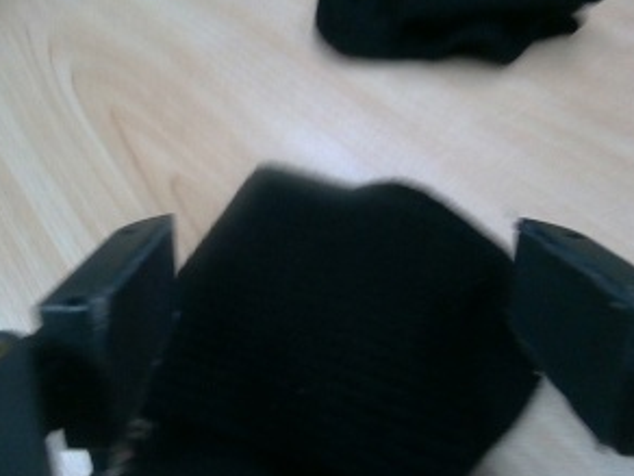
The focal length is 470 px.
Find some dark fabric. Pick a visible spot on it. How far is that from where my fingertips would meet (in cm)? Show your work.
Where the fingertips would meet: pixel (331, 262), depth ≈ 11.2 cm
Dark fabric: pixel (398, 11), depth ≈ 18.8 cm
Forward = object depth − fingertip depth = 18.8 − 11.2 = 7.6 cm
Right of the fingertips ≈ 3.3 cm
Down from the fingertips ≈ -9.4 cm
Straight-line distance = √(forward² + right² + down²) = √(7.6² + 3.3² + (-9.4)²) = 12.5 cm
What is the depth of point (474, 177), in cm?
16.4
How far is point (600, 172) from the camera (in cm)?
16.0
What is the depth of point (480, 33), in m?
0.182
